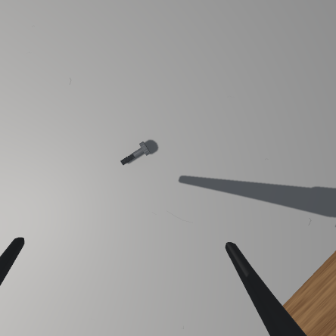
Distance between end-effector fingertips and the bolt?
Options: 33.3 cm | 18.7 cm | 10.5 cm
10.5 cm
